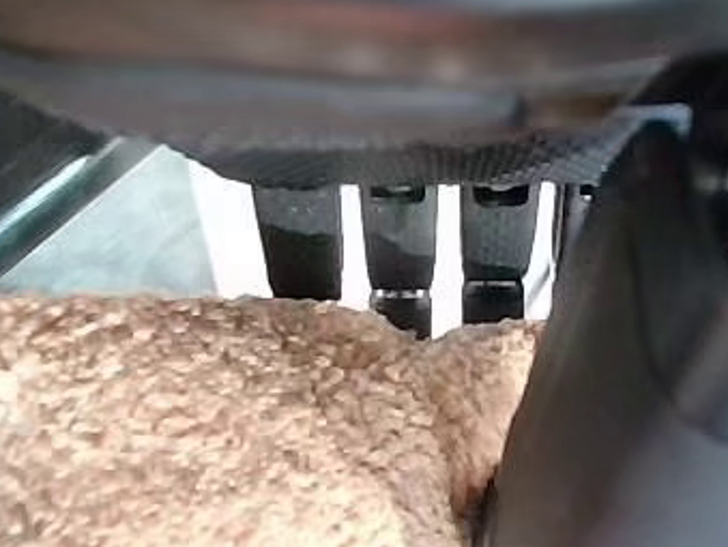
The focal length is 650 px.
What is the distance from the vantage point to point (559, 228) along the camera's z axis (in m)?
0.130

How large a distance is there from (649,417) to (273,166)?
0.060 metres

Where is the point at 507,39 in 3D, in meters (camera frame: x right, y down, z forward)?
(0.011, -0.018, 0.053)

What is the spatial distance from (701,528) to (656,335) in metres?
0.023

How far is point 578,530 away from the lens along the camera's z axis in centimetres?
7.3

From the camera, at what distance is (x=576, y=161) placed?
7.5 centimetres

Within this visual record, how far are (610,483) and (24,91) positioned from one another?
7.0 centimetres

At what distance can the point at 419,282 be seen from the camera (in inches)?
5.83

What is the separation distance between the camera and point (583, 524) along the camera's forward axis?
7.2cm

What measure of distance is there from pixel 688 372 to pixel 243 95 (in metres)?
0.047

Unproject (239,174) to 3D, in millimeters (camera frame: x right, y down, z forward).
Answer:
(-17, -13, 94)

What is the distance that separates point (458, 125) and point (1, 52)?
0.040m

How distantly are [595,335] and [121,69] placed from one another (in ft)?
0.164

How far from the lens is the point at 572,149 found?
0.233 feet

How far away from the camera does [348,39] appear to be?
0.054 m

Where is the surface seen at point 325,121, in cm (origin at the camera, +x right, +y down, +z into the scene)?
(-0.3, -1.4, 6.4)

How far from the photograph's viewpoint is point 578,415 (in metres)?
0.069

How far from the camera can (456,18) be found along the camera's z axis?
5.2 cm
